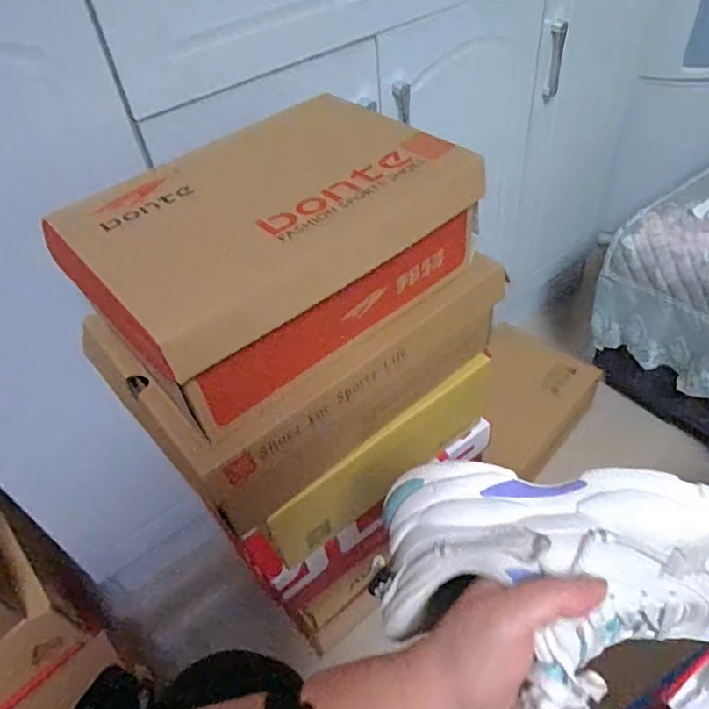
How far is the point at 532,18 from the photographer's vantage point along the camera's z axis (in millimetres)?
792

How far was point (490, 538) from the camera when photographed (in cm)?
34.7

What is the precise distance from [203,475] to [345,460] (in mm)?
165

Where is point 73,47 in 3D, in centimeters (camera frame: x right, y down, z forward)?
(-31.7, -34.6, 65.3)

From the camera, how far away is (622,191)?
1.24 metres

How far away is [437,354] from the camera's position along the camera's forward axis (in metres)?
0.57

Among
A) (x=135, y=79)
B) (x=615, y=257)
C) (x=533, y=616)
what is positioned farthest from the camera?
(x=615, y=257)

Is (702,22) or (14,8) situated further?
(702,22)

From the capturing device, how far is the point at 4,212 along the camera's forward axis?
2.431ft

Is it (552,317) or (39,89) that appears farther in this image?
(552,317)

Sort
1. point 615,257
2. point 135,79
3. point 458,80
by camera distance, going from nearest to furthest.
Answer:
point 135,79, point 458,80, point 615,257

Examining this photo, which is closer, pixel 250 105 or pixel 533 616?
pixel 533 616

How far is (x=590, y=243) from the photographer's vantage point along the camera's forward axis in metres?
1.29

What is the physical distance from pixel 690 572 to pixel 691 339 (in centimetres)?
68.2

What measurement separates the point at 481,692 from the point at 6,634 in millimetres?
698

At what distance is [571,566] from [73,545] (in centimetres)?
74.4

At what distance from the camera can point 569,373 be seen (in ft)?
3.36

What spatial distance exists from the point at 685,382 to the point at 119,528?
3.042 feet

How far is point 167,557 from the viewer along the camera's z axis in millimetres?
945

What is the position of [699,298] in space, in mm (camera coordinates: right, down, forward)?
(507, -82, 851)

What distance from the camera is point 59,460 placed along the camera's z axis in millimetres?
770

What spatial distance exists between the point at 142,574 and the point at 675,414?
93.7 centimetres

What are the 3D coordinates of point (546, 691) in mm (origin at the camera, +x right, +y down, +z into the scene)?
(98, 173, 297)
